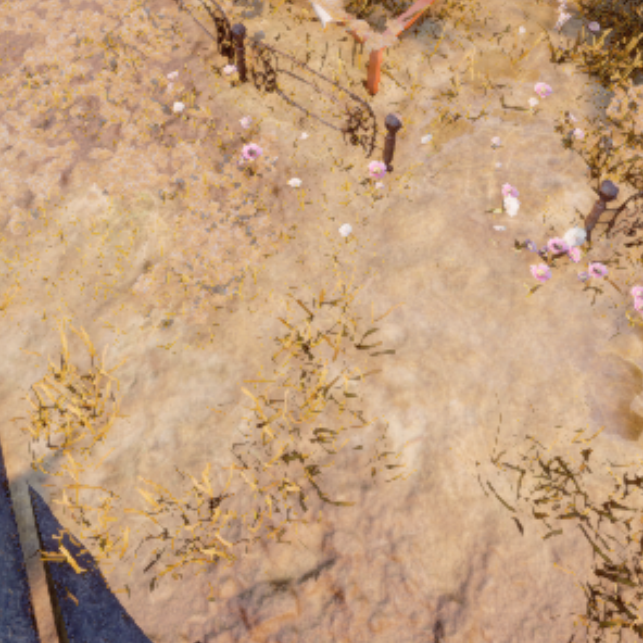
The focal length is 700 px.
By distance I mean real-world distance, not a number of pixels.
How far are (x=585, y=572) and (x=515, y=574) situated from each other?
53cm

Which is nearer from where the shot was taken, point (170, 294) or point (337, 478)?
point (337, 478)

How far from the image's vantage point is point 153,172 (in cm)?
671

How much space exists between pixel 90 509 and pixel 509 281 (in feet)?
12.8

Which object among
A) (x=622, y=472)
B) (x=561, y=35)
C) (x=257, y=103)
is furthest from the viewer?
(x=561, y=35)

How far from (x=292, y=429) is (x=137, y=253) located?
7.17 feet

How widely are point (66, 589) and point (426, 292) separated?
3.57 meters

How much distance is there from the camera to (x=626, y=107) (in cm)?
737

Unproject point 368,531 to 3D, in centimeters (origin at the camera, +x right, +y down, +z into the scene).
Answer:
(33, 142, 533)

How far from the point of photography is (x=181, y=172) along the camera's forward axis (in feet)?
22.0

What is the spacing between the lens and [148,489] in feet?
18.6

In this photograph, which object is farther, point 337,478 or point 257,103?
point 257,103

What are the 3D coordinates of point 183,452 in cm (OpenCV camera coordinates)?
(-107, 95, 567)

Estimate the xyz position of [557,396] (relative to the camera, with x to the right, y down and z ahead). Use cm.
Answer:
(191, 54, 588)

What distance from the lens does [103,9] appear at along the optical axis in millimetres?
7883

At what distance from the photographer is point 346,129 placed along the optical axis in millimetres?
6815

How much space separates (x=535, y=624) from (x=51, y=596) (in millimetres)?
3396

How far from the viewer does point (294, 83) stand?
7.41m

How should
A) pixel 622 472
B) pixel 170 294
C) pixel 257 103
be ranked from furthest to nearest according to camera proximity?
pixel 257 103 → pixel 170 294 → pixel 622 472

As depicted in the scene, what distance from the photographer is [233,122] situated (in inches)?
279

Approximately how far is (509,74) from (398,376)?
13.1ft

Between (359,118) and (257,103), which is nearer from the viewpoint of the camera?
(359,118)

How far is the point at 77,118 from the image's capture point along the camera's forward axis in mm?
7029
